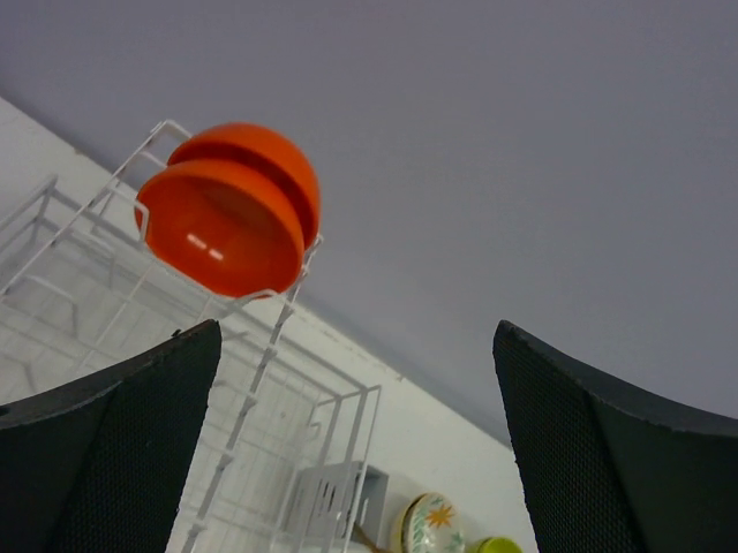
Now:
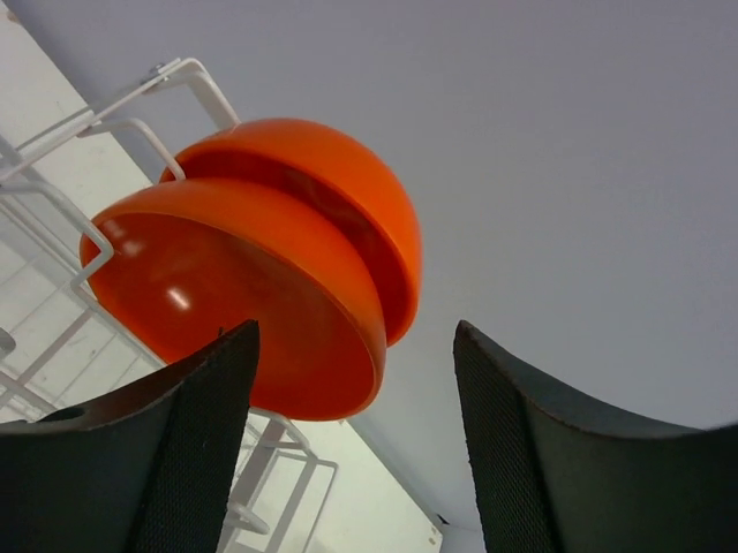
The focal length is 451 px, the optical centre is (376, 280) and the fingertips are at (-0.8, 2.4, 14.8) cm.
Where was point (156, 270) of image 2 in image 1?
[176, 225]
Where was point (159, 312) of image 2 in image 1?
[187, 252]
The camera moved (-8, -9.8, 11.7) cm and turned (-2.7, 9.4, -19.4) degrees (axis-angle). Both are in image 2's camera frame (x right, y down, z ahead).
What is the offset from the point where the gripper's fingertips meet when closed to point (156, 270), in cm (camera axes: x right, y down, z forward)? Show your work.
In image 1: (176, 225)
Lens distortion: small
Corrected for the turn = (176, 225) rotated by (2.7, -9.4, 19.4) degrees = (116, 115)
Shift in y = 115 - 270 = -155 px
Pixels from centre = 115 - 280 = -165 px
Depth = (focal length · move down - pixels from centre · move ahead) / shift = (451 · (-9.8) - (-165) · 11.7) / (-155) = (-4419.8 - (-1930.5)) / (-155) = -2489.3 / (-155) = 16.1 cm
Right of the camera = (x - centre x) · depth / focal length = (156 - 376) · 16.1 / 451 = -7.9 cm
Down from the camera = (y - centre y) · depth / focal length = (270 - 280) · 16.1 / 451 = -0.4 cm
From the fingertips = (right, down, depth) - fingertips = (-7.9, -0.4, 16.1) - (-0.8, 2.4, 14.8) = (-7.1, -2.8, 1.3) cm
Between the fingers? no
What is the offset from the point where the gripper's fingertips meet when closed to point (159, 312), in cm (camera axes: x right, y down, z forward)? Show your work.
In image 1: (187, 252)
Lens distortion: small
Corrected for the turn = (187, 252) rotated by (2.7, -9.4, 19.4) degrees = (119, 147)
Shift in y = 147 - 312 = -165 px
Pixels from centre = 147 - 280 = -133 px
Depth = (focal length · move down - pixels from centre · move ahead) / shift = (451 · (-9.8) - (-133) · 11.7) / (-165) = (-4419.8 - (-1556.1)) / (-165) = -2863.7 / (-165) = 17.4 cm
Right of the camera = (x - centre x) · depth / focal length = (159 - 376) · 17.4 / 451 = -8.4 cm
Down from the camera = (y - centre y) · depth / focal length = (312 - 280) · 17.4 / 451 = 1.2 cm
From the fingertips = (right, down, depth) - fingertips = (-8.4, 1.2, 17.4) - (-0.8, 2.4, 14.8) = (-7.6, -1.2, 2.6) cm
Between the fingers? no
